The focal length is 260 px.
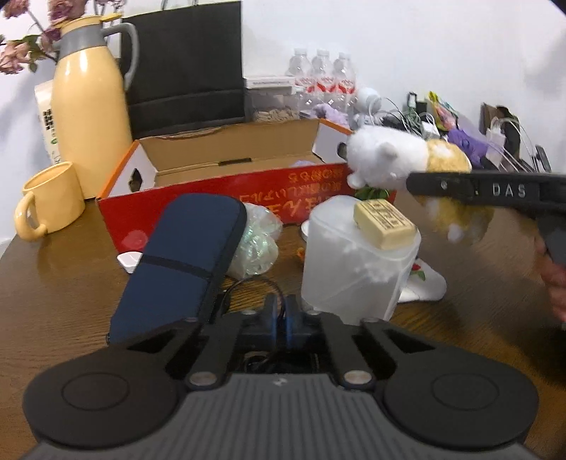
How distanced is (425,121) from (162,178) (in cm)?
77.5

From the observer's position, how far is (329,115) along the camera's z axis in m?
0.473

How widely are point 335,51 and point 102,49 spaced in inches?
22.66

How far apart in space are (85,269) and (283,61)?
629 millimetres

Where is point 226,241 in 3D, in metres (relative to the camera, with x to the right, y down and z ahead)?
(-0.037, 0.004, 0.175)

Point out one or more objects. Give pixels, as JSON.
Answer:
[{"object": "thin black cable", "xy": [258, 277]}]

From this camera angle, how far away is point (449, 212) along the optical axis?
6.55 inches

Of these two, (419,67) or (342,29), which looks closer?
(342,29)

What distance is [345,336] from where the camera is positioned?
3.18 inches

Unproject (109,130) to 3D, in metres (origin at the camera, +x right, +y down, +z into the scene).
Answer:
(-0.272, -0.167, 0.328)

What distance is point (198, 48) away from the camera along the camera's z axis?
406mm

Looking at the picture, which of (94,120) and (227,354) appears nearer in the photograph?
(227,354)

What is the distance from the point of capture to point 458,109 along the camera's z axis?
809 millimetres

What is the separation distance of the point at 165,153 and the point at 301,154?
246 mm

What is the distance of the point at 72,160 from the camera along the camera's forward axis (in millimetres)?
307

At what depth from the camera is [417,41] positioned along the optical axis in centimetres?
60.8

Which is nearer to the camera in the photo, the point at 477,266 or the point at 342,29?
the point at 477,266

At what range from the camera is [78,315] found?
6.86 inches
